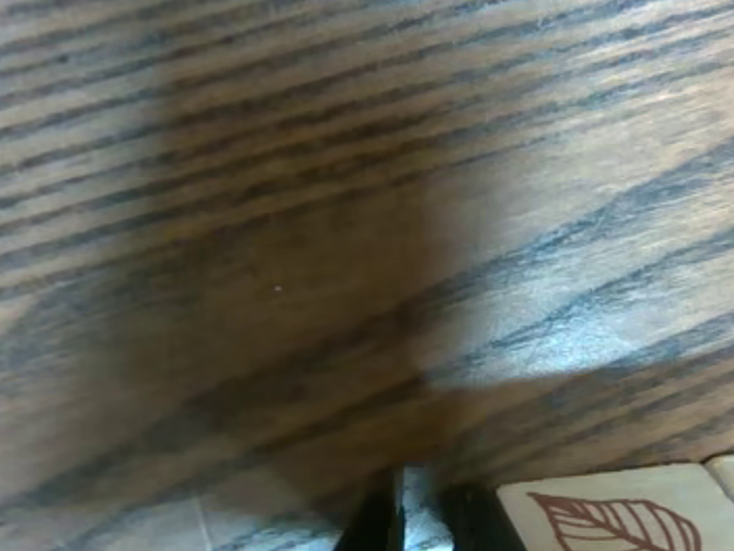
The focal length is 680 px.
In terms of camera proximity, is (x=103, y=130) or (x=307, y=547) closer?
(x=103, y=130)

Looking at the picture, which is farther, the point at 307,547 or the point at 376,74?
the point at 307,547

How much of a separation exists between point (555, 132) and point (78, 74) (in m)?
0.053

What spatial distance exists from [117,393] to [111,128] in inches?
1.29

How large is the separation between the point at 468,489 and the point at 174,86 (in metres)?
0.064

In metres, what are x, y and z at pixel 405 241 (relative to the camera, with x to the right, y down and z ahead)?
(0.005, -0.004, 0.082)

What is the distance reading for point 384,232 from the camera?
81 mm

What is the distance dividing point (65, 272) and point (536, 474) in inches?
2.63

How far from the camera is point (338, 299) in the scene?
0.084 m

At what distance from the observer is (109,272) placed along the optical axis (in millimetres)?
82

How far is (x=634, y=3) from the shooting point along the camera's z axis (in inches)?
2.89

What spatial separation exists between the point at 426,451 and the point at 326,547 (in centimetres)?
2.1

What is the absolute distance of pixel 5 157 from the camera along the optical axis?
0.077 m

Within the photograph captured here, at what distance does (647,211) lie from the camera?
0.268ft

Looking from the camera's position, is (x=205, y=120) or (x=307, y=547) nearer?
(x=205, y=120)

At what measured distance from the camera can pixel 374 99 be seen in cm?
7.6

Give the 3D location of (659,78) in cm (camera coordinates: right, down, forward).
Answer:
(3.4, -2.3, 7.6)

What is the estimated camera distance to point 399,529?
88 millimetres

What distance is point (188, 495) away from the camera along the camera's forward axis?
3.65 inches

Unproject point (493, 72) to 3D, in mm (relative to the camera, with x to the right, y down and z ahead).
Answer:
(14, -23, 76)
